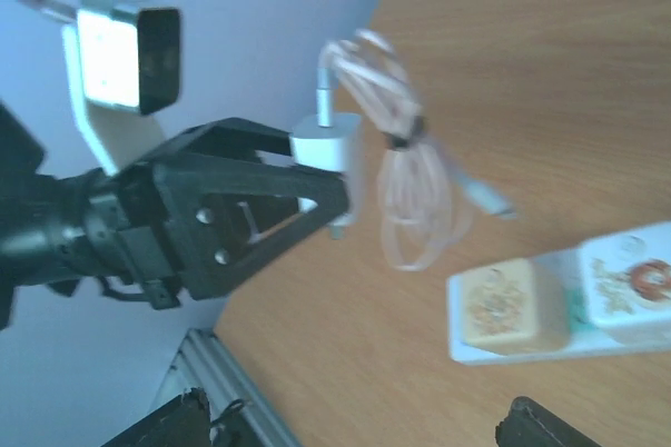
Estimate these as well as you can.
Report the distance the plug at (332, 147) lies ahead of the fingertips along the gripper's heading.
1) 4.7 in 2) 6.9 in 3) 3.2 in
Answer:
1
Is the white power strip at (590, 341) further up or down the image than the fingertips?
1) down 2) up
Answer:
2
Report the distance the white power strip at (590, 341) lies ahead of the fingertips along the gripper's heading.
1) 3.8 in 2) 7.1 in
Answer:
2
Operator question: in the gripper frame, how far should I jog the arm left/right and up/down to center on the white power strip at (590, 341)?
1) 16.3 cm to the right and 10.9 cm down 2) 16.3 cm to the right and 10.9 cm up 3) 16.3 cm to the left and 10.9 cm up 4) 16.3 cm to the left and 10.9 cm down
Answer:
1
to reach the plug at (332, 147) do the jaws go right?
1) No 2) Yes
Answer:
1
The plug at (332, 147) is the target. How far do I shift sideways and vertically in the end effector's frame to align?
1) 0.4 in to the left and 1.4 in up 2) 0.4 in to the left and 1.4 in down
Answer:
1
